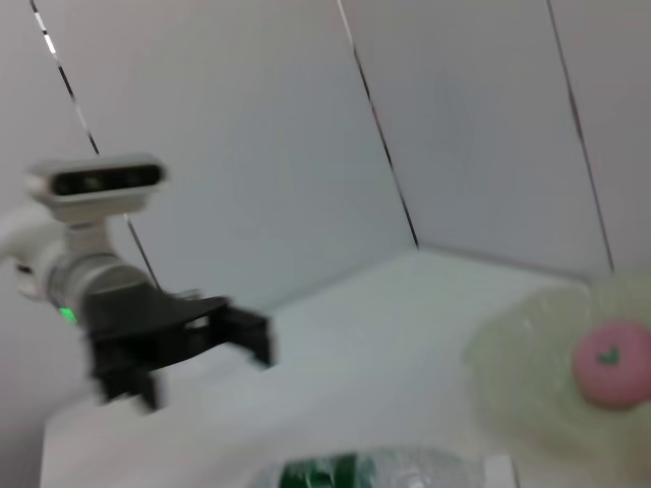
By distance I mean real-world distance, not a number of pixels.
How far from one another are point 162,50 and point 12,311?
404 mm

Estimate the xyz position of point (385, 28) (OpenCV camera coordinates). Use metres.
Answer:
(0.071, -0.294, 0.840)

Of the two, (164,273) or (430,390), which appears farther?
(164,273)

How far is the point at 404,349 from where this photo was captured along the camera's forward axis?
0.679 m

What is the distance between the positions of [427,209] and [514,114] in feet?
0.945

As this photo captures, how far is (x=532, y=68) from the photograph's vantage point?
626 millimetres

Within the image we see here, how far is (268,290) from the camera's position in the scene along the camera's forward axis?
954mm

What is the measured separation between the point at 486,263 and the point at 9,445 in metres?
0.695

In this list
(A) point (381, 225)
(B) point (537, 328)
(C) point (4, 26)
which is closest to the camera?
(B) point (537, 328)

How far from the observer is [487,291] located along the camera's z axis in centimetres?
75.7

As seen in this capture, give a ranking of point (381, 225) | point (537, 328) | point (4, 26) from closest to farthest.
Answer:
point (537, 328)
point (4, 26)
point (381, 225)

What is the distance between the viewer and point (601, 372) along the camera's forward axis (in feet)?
1.495

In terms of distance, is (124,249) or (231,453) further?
(124,249)

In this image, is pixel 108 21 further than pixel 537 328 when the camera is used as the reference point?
Yes

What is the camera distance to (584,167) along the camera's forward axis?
0.622m

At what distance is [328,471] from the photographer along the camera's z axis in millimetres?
399

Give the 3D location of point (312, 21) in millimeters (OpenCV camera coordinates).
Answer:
(-29, -329, 910)

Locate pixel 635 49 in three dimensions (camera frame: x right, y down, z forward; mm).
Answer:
(250, -162, 514)

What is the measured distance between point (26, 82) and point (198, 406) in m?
0.467

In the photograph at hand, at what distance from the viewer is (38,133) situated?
808 mm

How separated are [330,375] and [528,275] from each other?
0.926 ft

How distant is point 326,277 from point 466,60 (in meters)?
0.412

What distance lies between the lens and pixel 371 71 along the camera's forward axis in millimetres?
918
